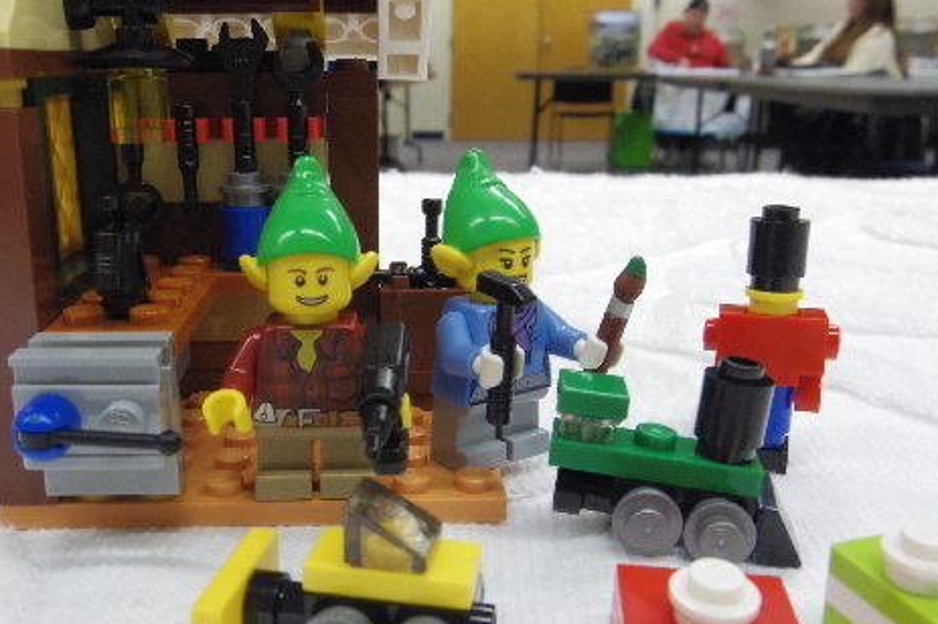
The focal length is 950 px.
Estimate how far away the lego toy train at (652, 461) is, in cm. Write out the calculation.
Opposite edges: (560, 371), (800, 564)
Actual size ≈ 3.6 cm
Size in pixels = √((800 - 560)² + (564 - 371)²) = 308 px
Distance from the camera = focal length · actual size / size in pixels = 950 · 3.6 / 308 = 11.1 cm
